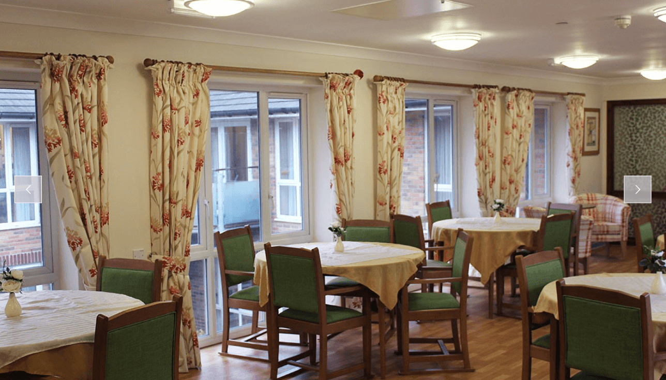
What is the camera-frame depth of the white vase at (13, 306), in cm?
333.8
